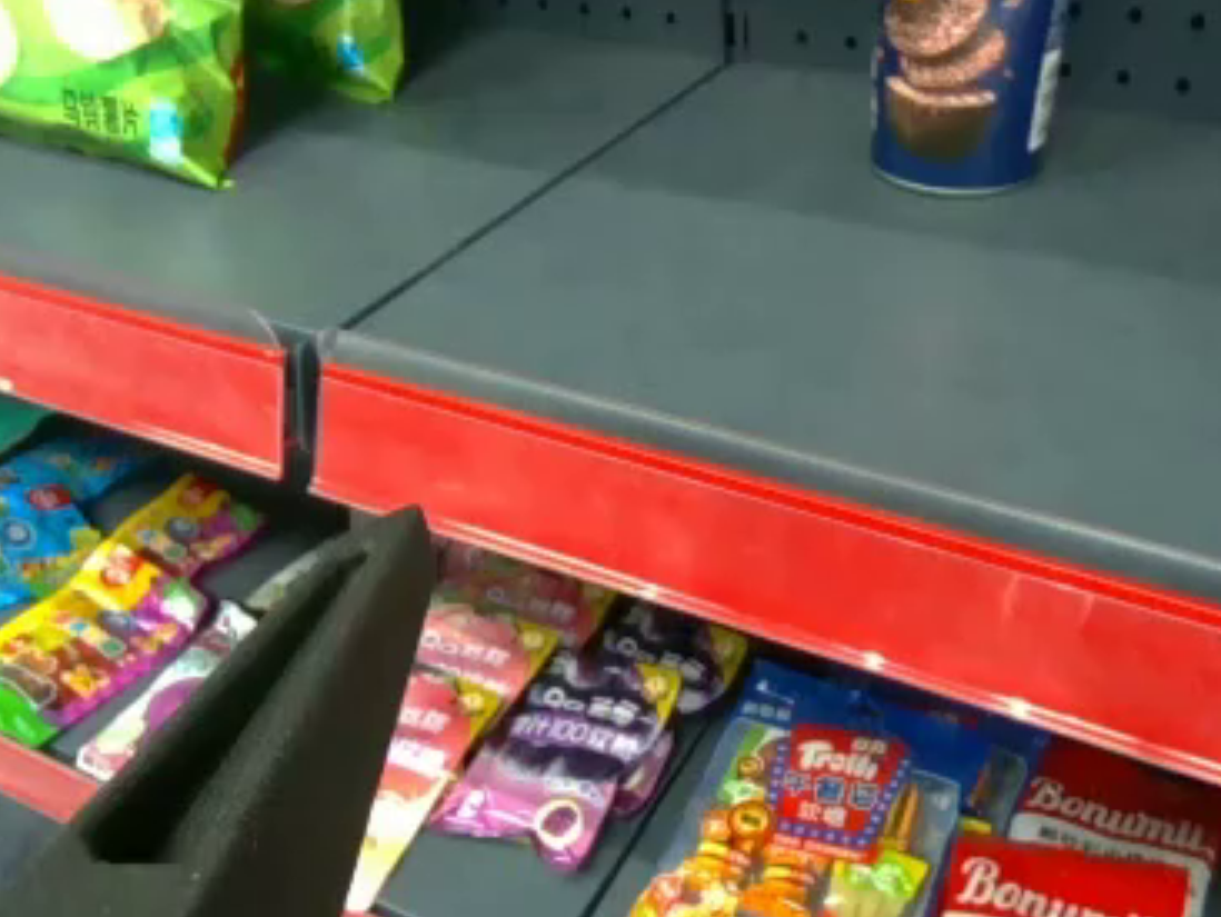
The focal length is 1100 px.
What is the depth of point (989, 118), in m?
0.378
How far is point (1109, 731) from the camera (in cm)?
25.3
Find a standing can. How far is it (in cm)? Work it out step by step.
Location: (965, 78)
Edge pixels: (874, 83), (1054, 90)
Size in the image = √((1054 − 874)² + (90 − 83)²) = 180 px
Actual size ≈ 6.3 cm
Depth = focal length × actual size ÷ size in the image = 1100 × 6.3 ÷ 180 = 38.5 cm
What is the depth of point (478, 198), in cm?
39.7
